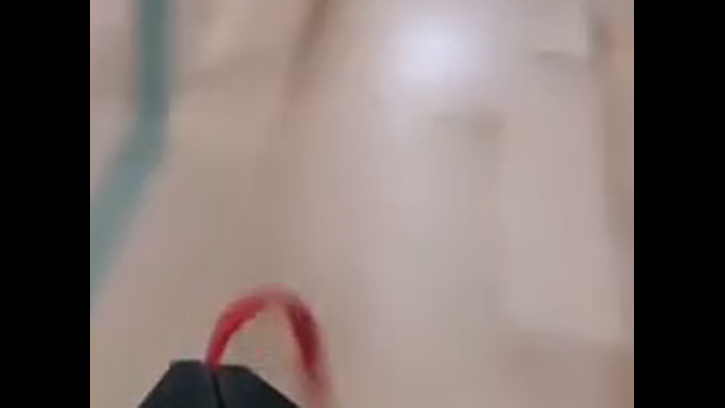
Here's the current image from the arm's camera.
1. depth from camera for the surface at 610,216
about 0.382 metres
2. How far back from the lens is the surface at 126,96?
about 0.385 metres
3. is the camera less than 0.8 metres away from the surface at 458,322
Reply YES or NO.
YES
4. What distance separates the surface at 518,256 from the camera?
about 0.353 metres
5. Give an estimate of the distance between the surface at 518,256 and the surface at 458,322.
about 0.045 metres
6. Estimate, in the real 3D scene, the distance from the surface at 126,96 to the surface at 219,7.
about 0.093 metres
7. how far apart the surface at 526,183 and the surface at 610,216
about 0.034 metres
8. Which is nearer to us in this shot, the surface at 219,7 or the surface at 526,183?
the surface at 526,183
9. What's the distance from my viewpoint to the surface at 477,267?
about 0.344 metres
